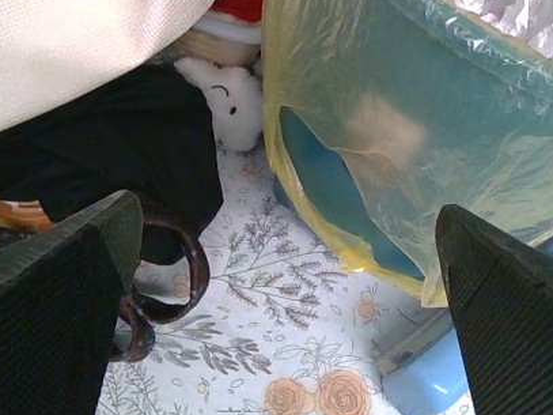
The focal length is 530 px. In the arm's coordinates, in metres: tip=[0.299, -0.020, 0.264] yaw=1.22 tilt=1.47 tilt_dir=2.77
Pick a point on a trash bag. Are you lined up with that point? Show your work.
Trash bag: pixel (444, 105)
Going straight down, the gripper lands at: (210, 373)
Error right in the image ~ 0.054 m
Error up in the image ~ 0.047 m
Image right, in the arm's axes = (cos(yaw), sin(yaw)) = (cos(1.22), sin(1.22)) = (0.344, 0.939)
Image up, in the arm's axes = (-sin(yaw), cos(yaw)) = (-0.939, 0.344)
Move = error right * image right + error up * image up = 0.054 * (0.344, 0.939) + 0.047 * (-0.939, 0.344) = (-0.026, 0.067) m
Goal = tip + move = (0.299, -0.020) + (-0.026, 0.067) = (0.273, 0.047) m
Length of the move = sqrt((-0.026)**2 + 0.067**2) = 0.072 m
Lined up (within 0.02 m)? 0.072 >= 0.02, so no
